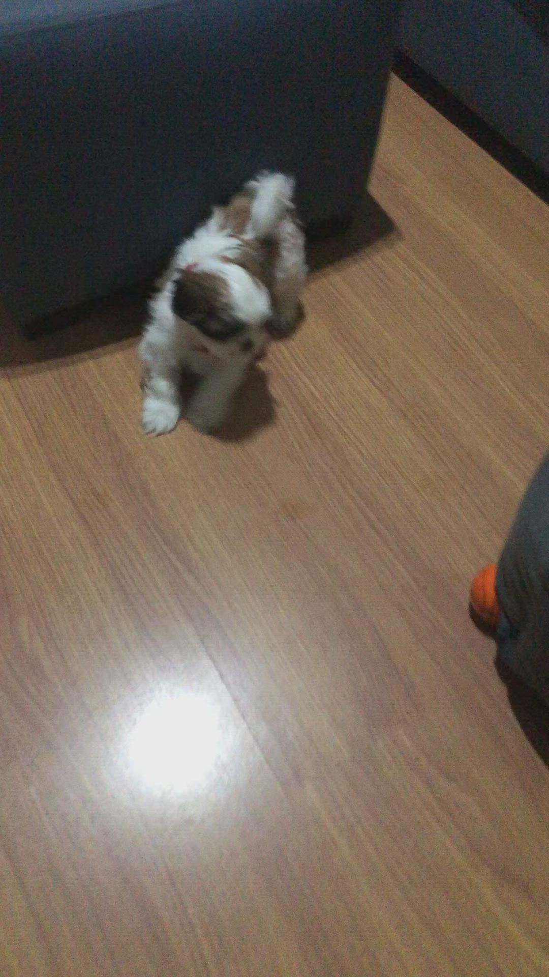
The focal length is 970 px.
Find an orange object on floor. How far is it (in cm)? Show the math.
Position in the image: (486, 596)
Edges: (485, 567), (486, 626)
Size in the image = √((486 - 485)² + (626 - 567)²) = 59 px
Real size ≈ 5.9 cm
Distance from the camera = focal length × real size / size in the image = 970 × 5.9 / 59 = 97.0 cm
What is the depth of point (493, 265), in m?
1.23
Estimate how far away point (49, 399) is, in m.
1.06
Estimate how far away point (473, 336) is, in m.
1.17
